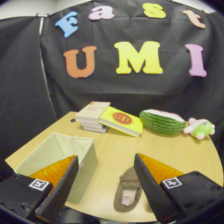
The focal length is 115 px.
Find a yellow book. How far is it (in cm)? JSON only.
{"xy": [122, 120], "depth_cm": 69.8}
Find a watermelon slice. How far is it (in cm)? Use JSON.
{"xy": [162, 122], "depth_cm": 58.9}
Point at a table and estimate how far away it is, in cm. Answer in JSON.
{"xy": [122, 151], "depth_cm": 54.2}
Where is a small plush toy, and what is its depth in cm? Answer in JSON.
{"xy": [201, 128], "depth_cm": 47.3}
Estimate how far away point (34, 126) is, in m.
1.07
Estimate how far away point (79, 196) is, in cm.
28.0
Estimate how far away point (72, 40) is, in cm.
82.6
